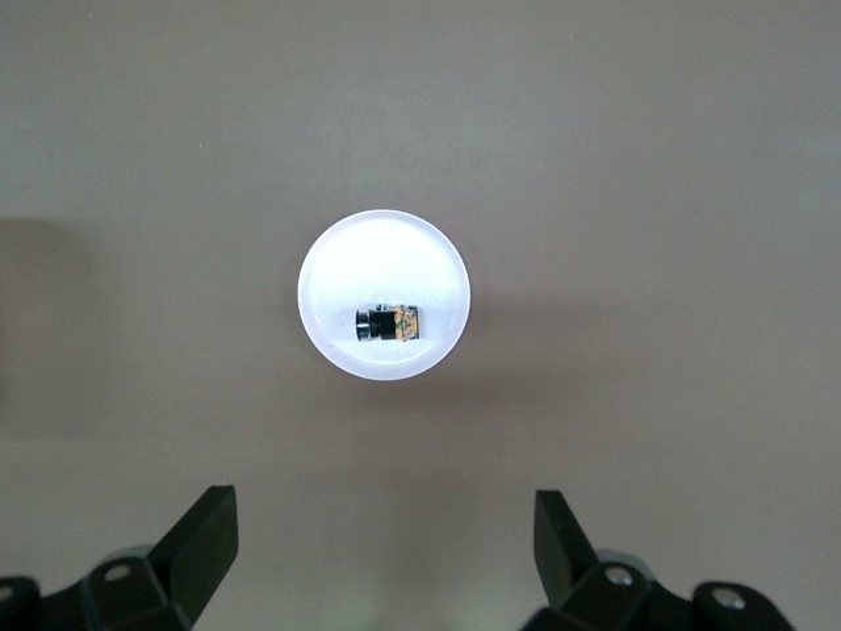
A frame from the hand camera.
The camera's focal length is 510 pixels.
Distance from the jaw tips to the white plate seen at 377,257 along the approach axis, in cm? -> Approximately 40.3 cm.
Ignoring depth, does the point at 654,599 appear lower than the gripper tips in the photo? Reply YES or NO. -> YES.
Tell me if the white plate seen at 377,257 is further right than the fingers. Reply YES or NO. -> NO.
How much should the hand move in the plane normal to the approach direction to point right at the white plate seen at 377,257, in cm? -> 3.5 cm to the left and 8.0 cm up.
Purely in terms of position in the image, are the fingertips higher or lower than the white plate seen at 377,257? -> Lower.
